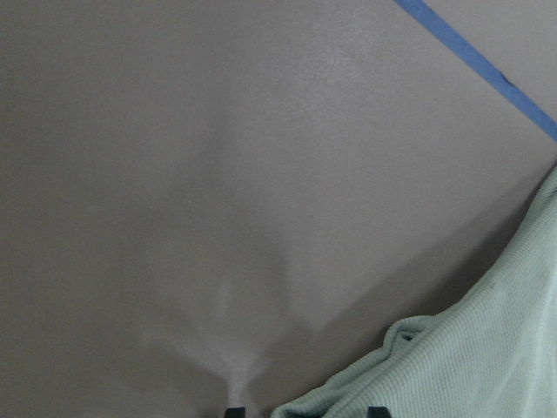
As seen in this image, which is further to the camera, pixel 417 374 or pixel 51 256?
pixel 417 374

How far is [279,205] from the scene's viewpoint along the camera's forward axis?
0.533ft

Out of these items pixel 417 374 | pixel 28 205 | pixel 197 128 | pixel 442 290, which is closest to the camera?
pixel 28 205

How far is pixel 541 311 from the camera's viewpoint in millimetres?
209

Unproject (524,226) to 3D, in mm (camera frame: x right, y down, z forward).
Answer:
(135, 9, 222)

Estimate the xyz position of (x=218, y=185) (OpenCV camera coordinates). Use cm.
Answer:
(-2.2, -1.0, 15.0)

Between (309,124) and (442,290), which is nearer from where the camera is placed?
(309,124)

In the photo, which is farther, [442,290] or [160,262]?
[442,290]

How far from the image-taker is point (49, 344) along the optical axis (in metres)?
0.13

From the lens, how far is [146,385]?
5.60 inches

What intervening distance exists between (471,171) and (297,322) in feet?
0.40

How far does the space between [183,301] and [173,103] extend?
0.07m

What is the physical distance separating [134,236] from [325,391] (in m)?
0.10

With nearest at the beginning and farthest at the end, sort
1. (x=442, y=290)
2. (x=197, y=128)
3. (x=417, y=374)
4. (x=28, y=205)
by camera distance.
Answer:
(x=28, y=205)
(x=197, y=128)
(x=417, y=374)
(x=442, y=290)

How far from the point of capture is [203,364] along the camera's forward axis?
15.1cm

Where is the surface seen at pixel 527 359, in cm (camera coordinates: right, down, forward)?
(12.8, 7.6, 20.8)

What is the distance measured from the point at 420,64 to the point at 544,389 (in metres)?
0.20

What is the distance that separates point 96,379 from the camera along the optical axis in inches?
5.30

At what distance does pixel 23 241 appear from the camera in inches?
4.85

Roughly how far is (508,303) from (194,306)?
14.8cm

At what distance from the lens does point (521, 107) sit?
226 mm

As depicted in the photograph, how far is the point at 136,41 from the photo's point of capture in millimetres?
135

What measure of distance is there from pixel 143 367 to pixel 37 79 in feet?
0.33
